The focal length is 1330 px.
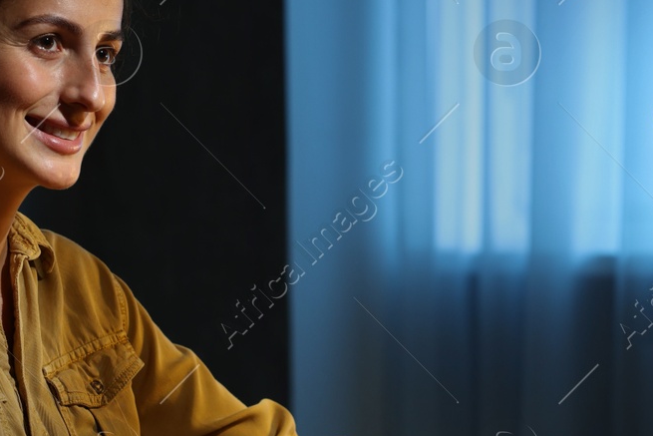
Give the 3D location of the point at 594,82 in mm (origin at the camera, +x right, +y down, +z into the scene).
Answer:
(575, -291, 2874)

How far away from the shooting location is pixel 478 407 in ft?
9.99

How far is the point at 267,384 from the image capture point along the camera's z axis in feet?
11.1

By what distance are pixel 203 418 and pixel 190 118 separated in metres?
2.14

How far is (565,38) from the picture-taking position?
114 inches

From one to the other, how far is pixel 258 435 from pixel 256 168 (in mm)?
2057

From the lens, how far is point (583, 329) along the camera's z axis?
2928 millimetres

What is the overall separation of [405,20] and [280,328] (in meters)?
0.84

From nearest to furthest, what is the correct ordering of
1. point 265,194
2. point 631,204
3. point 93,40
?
point 93,40 → point 631,204 → point 265,194

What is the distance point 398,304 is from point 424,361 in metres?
0.15

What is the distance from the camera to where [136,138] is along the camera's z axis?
11.6 feet

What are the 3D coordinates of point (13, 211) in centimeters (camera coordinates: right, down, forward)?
(-31, -1, 133)

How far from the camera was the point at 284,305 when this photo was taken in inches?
131

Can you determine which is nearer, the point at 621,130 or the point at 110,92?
the point at 110,92

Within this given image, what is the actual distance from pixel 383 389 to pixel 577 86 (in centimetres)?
84

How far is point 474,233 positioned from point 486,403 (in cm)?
39

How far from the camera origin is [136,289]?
353cm

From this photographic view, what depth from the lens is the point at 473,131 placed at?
3013 mm

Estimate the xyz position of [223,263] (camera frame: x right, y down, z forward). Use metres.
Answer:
(-0.26, 0.12, 3.41)

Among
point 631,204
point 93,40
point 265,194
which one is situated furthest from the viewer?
point 265,194

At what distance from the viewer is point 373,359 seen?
10.4 feet

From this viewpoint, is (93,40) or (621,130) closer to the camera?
(93,40)

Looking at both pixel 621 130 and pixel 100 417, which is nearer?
pixel 100 417
